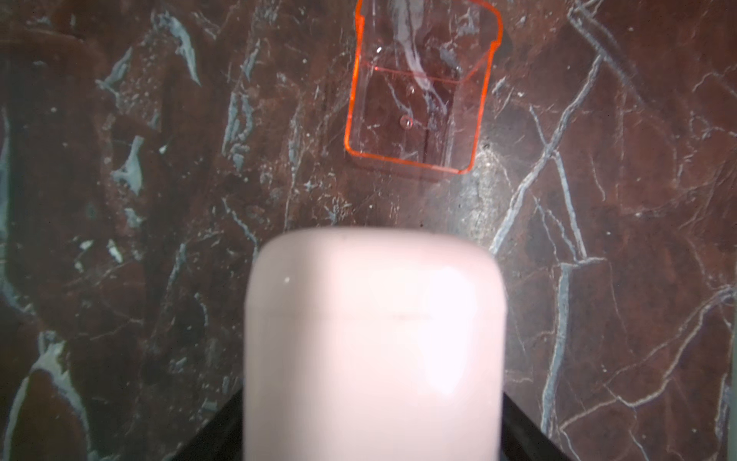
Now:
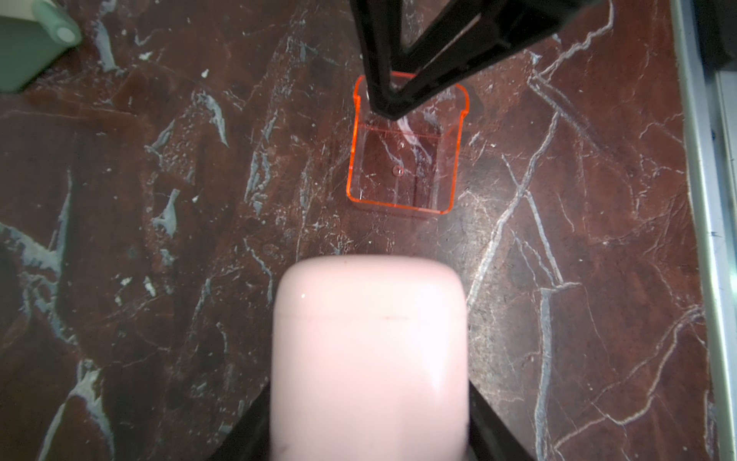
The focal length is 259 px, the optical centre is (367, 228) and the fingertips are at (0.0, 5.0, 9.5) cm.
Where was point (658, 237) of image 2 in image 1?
[698, 209]
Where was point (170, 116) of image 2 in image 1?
[125, 43]
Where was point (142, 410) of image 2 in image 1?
[116, 385]
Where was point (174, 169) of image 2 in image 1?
[135, 111]
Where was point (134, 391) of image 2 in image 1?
[105, 365]
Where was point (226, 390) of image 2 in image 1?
[209, 366]
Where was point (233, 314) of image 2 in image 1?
[213, 285]
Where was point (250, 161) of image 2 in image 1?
[228, 104]
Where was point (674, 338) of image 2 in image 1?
[699, 320]
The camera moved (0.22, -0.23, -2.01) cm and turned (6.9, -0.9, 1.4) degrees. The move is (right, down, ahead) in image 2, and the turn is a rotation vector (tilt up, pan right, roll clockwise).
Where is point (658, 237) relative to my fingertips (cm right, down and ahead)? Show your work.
Same point in image 1: (698, 209)
Lens distortion: small
Without the rotation = (698, 209) rotated by (-6.9, 0.9, -1.4) degrees = (708, 232)
Parallax in x = 708 - 658 = 50 px
Pixels from centre = 708 - 367 = 341 px
Depth = (focal length * move right - pixels from centre * move ahead) / parallax = (259 * 0.22 - 341 * (-2.01)) / 50 = (56.98 - (-685.41)) / 50 = 742.39 / 50 = 14.8 cm
Right of the camera = (x - centre x) * depth / focal length = (658 - 367) * 14.8 / 259 = 16.6 cm
Down from the camera = (y - centre y) * depth / focal length = (237 - 228) * 14.8 / 259 = 0.5 cm
Offset = (right, down, depth) - fingertips = (16.6, 0.5, 14.8) - (0.0, 5.0, 9.5) = (16.6, -4.5, 5.3) cm
Between the fingers? no
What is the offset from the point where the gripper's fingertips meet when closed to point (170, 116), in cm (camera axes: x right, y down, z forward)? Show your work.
Same point in image 1: (125, 43)
Lens distortion: small
Without the rotation = (125, 43) rotated by (-6.9, 0.9, -1.4) degrees = (146, 94)
Parallax in x = 146 - 170 = -24 px
Pixels from centre = 146 - 367 = -221 px
Depth = (focal length * move right - pixels from centre * move ahead) / parallax = (259 * 0.22 - (-221) * (-2.01)) / (-24) = (56.98 - 444.21) / (-24) = -387.23 / (-24) = 16.1 cm
Right of the camera: about -12.4 cm
Down from the camera: about -6.5 cm
Offset = (right, down, depth) - fingertips = (-12.4, -6.5, 16.1) - (0.0, 5.0, 9.5) = (-12.4, -11.5, 6.6) cm
Between the fingers? no
